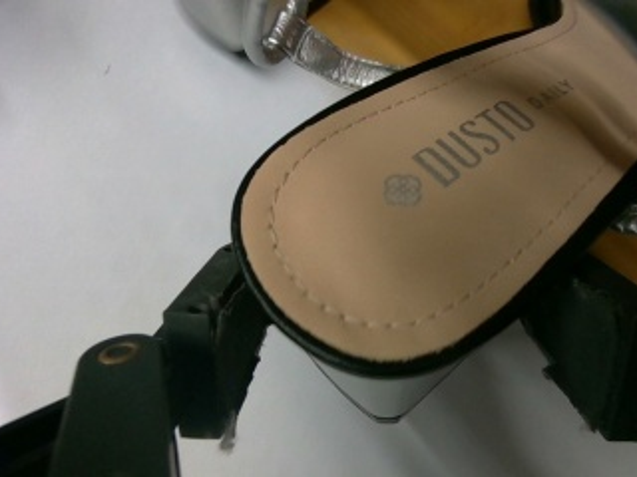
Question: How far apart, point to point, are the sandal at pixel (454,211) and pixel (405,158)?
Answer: It's about 13 mm.

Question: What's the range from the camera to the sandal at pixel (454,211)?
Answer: 72 mm from the camera.

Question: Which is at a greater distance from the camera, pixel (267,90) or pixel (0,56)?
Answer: Pixel (0,56) is deeper.

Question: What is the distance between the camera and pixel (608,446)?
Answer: Close to 117 mm.

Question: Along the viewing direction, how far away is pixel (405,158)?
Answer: 77 mm from the camera.

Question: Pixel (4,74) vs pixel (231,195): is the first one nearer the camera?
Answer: No.

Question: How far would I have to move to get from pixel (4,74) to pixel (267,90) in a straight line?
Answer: I get 127 mm.

